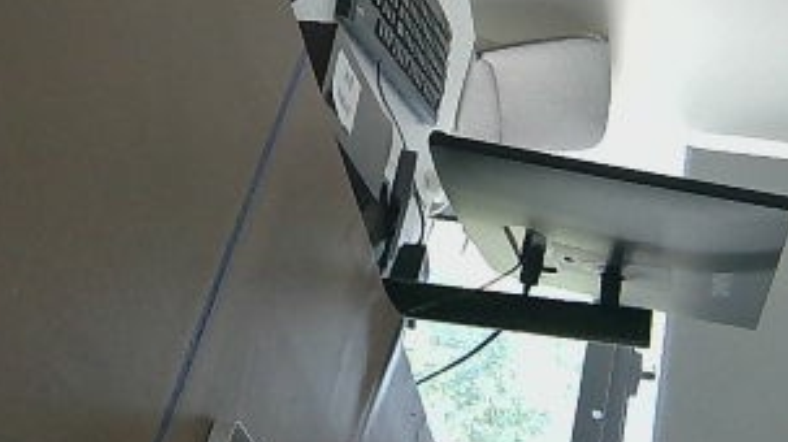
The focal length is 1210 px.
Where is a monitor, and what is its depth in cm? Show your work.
Location: (625, 237)
Edges: (450, 205), (775, 265)
Size in the image = √((775 - 450)² + (265 - 205)²) = 330 px
True size ≈ 31.3 cm
Distance from the camera = focal length · true size / size in the image = 1210 · 31.3 / 330 = 114.8 cm
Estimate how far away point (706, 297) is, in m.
1.31
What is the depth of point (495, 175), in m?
1.11
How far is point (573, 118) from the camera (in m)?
2.69
